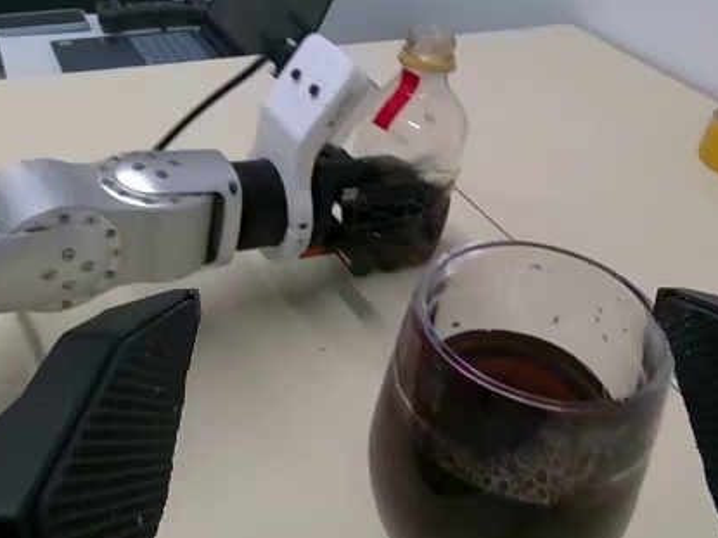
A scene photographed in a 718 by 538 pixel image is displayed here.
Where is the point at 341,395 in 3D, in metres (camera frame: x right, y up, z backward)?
(-0.009, -0.063, -0.343)

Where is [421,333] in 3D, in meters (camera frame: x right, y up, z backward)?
(0.014, -0.014, -0.153)

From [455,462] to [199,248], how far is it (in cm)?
20.5

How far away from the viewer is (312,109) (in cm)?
31.6

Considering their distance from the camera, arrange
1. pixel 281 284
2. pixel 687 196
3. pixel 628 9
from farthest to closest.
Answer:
pixel 628 9
pixel 687 196
pixel 281 284

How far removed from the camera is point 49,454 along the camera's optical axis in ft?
0.200

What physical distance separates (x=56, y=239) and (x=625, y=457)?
226 millimetres

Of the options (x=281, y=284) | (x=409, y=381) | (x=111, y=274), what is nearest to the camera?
(x=409, y=381)

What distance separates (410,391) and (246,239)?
19.6cm

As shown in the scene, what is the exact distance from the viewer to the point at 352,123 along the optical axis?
1.082 ft

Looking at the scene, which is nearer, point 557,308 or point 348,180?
point 557,308

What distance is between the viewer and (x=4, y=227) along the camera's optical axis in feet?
0.871

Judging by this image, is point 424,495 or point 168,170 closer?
point 424,495

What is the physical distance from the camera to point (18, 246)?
0.267 meters

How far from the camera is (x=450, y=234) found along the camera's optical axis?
0.456 metres

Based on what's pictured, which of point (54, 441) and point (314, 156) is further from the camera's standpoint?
point (314, 156)

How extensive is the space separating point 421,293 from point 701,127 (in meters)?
0.595

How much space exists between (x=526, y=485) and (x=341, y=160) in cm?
23.3

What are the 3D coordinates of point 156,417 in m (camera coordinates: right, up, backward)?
(-0.025, -0.018, -0.083)

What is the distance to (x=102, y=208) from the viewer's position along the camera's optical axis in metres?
0.282

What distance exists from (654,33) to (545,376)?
0.698 metres

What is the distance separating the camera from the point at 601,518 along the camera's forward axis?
6.17 inches

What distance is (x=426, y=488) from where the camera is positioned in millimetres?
160
